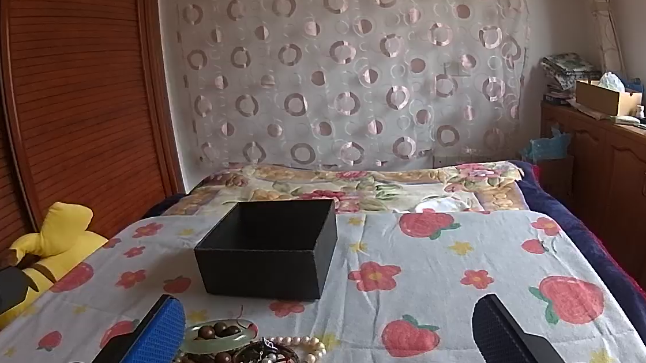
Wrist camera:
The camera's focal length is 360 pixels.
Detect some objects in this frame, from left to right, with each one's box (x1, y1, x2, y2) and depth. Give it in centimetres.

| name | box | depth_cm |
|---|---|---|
| green jade bangle | [180, 319, 258, 355] | 24.7 |
| black open box | [194, 199, 337, 300] | 32.5 |
| cardboard box | [535, 156, 574, 206] | 162.5 |
| cardboard box | [575, 81, 642, 116] | 128.9 |

